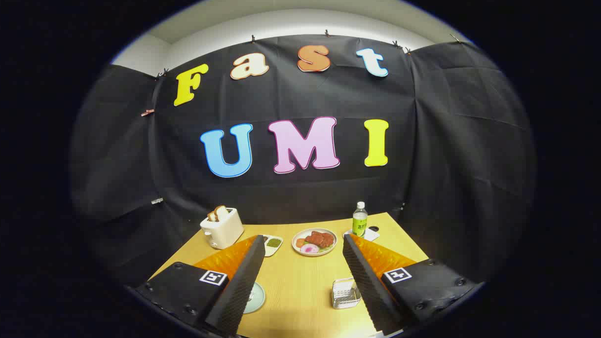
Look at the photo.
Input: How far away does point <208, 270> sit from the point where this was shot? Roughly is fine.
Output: Around 7cm
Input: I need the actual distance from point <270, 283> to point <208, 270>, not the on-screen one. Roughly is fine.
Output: Around 53cm
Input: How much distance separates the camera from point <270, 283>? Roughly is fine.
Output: Around 43cm
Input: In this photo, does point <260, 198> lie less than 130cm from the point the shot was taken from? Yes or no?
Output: Yes
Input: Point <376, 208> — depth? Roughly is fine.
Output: Around 96cm
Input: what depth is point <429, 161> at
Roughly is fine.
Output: Around 78cm
